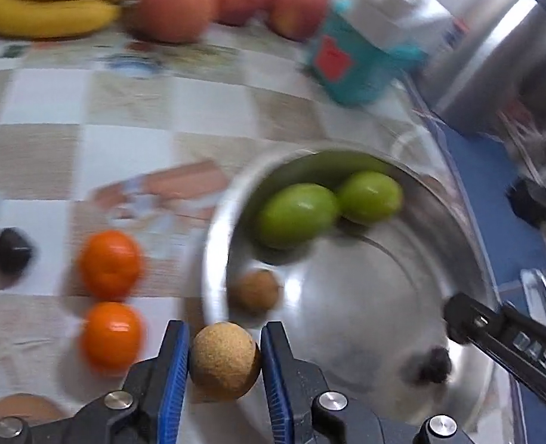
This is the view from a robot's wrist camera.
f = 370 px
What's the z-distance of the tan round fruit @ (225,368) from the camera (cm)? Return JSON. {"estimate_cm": 10.2}
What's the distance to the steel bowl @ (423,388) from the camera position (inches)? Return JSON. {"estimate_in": 9.1}
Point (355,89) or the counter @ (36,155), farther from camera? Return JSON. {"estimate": "point (355,89)"}
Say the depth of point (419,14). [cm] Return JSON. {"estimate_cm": 26.3}
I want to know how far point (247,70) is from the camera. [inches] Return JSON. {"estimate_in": 12.5}
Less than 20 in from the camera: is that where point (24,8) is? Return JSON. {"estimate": true}
